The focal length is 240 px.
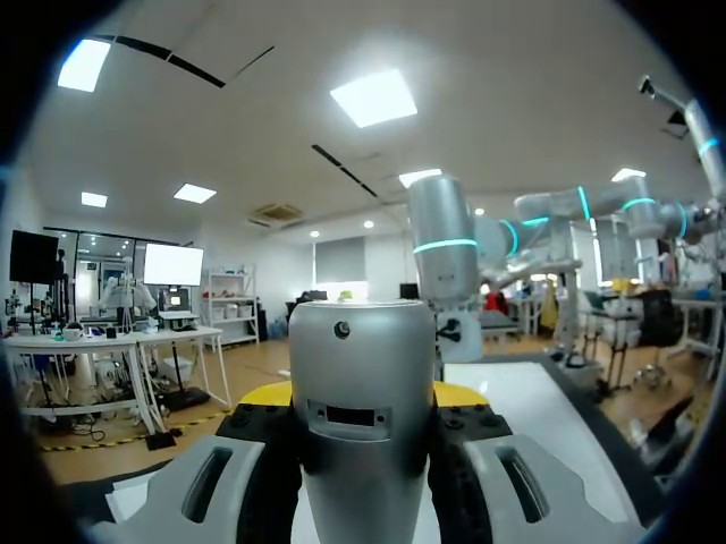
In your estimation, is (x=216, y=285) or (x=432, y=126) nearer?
(x=432, y=126)

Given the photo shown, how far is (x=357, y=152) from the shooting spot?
8.318ft

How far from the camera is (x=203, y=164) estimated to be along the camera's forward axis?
7.308 ft

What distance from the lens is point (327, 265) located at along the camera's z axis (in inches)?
228.34

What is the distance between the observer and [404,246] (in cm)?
522.4

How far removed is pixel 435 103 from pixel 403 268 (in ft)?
12.366

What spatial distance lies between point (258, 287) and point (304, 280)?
4.349 feet

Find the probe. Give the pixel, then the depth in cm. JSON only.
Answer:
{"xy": [363, 375], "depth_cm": 6.7}

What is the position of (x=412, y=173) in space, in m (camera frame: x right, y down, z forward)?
(0.606, -1.474, 3.064)

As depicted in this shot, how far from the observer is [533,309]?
407.2 cm

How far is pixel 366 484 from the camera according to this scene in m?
0.062

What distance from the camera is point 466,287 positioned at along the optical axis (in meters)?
0.319

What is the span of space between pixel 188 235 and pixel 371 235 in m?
4.240

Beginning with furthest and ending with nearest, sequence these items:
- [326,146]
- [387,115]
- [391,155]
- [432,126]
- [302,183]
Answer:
[302,183], [391,155], [326,146], [432,126], [387,115]

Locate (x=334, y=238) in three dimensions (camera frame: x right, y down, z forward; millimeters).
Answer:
(-842, -1021, 5786)

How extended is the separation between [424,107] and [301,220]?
3635mm

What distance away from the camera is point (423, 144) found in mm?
2374

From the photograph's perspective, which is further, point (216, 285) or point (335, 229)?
point (335, 229)
